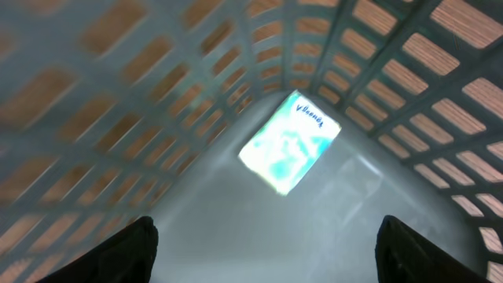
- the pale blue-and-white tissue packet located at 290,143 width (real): 5.2 centimetres
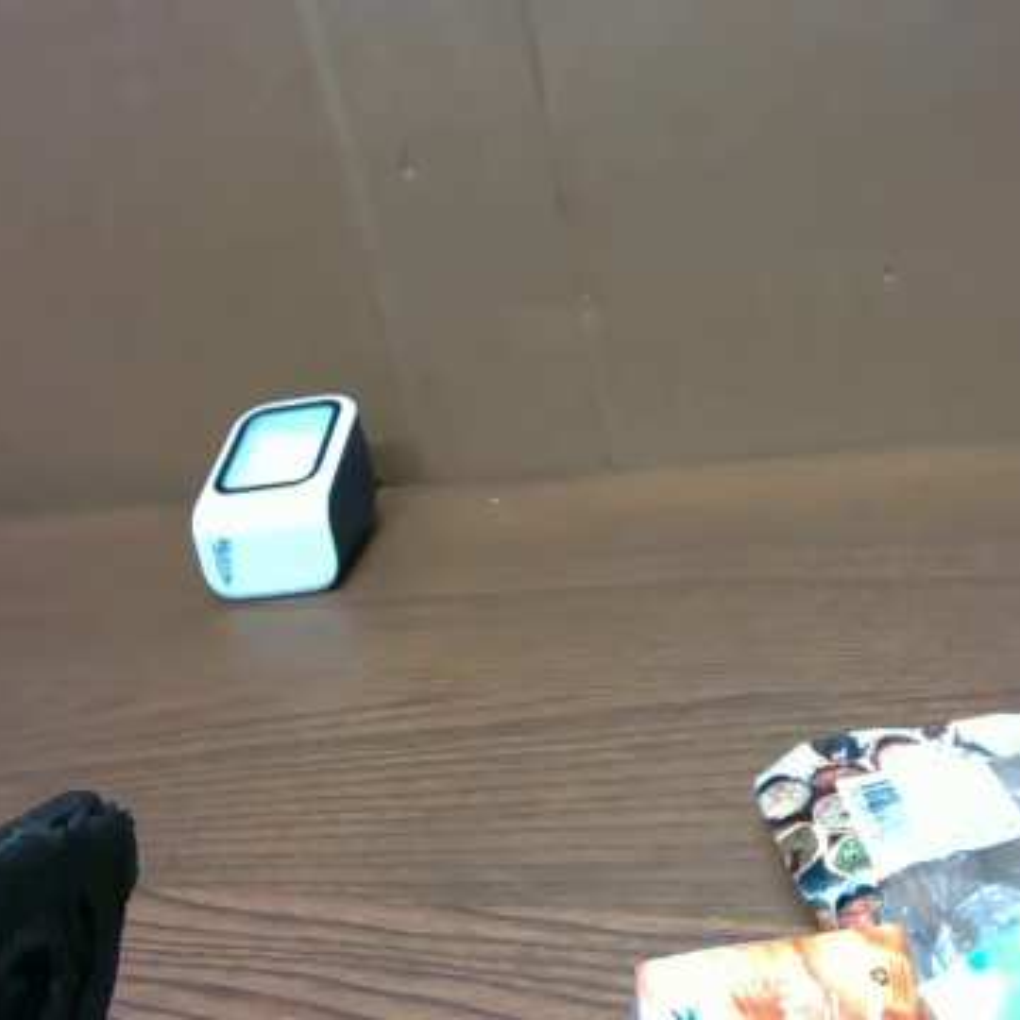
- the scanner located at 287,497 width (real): 11.6 centimetres
